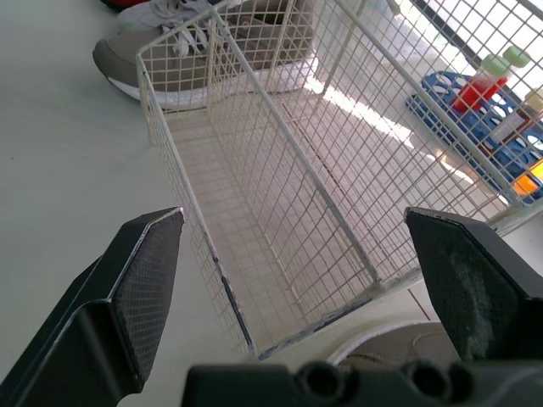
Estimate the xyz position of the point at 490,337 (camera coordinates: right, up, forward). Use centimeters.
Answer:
(4.4, -2.7, 6.6)

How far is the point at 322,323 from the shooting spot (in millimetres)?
174

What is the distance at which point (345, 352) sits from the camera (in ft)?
0.852

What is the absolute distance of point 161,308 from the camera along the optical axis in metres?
0.082

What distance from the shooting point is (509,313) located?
0.061m

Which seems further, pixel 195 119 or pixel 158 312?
pixel 195 119

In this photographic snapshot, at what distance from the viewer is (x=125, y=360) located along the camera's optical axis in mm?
66

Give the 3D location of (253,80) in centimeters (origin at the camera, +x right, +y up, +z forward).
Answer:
(-1.5, 9.1, 24.8)

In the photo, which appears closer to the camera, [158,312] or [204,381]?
[204,381]

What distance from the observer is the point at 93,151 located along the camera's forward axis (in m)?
0.338

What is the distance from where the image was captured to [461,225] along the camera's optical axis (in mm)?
76

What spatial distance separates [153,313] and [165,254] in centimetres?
1.5

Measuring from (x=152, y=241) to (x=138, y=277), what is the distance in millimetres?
10

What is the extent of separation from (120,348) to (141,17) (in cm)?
46.5

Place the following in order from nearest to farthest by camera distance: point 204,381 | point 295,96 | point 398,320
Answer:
point 204,381 → point 398,320 → point 295,96

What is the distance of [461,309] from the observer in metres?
0.075

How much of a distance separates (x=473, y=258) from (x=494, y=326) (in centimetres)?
1.4

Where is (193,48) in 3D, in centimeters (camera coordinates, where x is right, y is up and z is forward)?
(-8.8, 17.1, 37.0)

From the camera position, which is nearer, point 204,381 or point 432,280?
point 204,381

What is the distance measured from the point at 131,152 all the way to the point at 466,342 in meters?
0.343

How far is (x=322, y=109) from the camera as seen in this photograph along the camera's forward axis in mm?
450

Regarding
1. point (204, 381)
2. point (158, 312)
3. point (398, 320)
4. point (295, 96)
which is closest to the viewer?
point (204, 381)

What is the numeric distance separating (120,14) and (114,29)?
0.080ft
